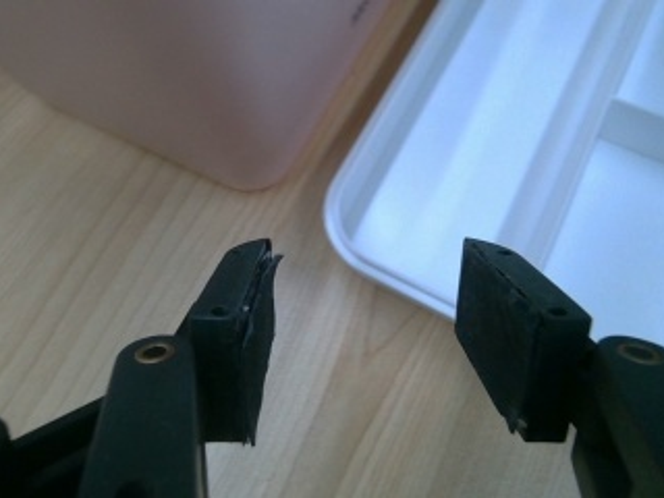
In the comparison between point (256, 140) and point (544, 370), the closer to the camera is point (544, 370).
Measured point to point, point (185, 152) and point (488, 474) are 170 mm apart.
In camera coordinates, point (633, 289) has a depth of 183 mm.
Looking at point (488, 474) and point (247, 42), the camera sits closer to point (247, 42).
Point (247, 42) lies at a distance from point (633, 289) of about 172 mm.
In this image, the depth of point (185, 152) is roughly 185 mm.
